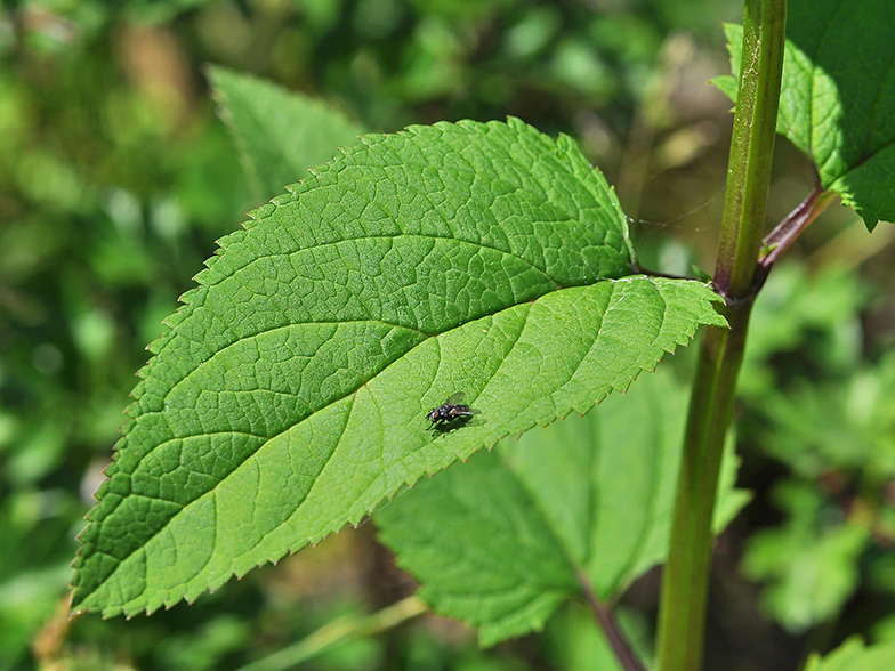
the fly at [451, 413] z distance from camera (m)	0.13
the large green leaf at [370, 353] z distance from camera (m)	0.13
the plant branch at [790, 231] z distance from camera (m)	0.14
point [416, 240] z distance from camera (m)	0.13
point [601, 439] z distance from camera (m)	0.21
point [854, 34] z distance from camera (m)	0.15
